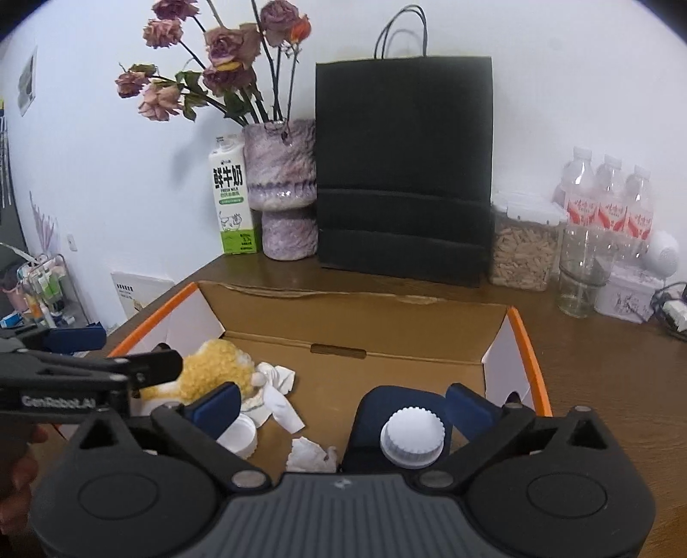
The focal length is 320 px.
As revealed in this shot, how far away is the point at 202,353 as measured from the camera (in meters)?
0.239

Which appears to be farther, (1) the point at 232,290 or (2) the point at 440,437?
(1) the point at 232,290

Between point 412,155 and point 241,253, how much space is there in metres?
0.373

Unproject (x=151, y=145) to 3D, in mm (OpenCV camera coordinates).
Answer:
(-512, -437, 655)

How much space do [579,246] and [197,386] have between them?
1.584 feet

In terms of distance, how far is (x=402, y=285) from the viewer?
1.484ft

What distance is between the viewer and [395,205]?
429 millimetres

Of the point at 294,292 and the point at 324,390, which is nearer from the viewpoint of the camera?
the point at 324,390

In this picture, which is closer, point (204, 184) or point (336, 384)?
point (336, 384)

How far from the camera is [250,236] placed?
1.884ft

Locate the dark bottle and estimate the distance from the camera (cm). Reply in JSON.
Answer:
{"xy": [399, 425], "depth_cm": 18.8}

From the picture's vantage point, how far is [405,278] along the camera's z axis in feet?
1.550

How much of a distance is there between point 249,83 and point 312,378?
0.401m

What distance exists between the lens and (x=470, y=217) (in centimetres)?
39.3

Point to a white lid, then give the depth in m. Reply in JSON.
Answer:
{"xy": [238, 438], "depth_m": 0.218}

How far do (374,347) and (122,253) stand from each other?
105.5 centimetres

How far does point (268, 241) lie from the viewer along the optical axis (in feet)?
1.787

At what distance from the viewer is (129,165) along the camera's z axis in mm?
714

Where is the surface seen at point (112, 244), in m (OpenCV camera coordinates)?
(-0.851, -0.238, 0.932)
